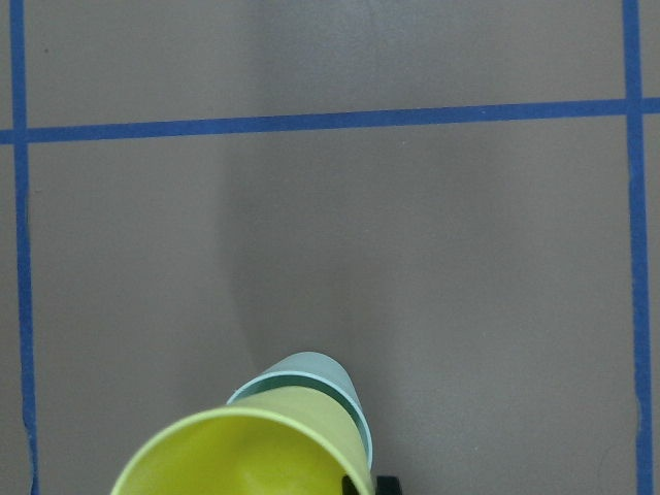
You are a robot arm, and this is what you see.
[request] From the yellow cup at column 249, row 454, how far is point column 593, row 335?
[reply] 22.6 centimeters
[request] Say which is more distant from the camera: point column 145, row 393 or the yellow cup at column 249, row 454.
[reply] point column 145, row 393
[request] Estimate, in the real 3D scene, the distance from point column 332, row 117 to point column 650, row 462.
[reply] 30.0 centimeters
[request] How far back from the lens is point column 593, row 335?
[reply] 30.2 centimeters
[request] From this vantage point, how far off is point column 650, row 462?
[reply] 30.0 centimeters
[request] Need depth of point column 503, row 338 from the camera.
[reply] 30.5 centimeters
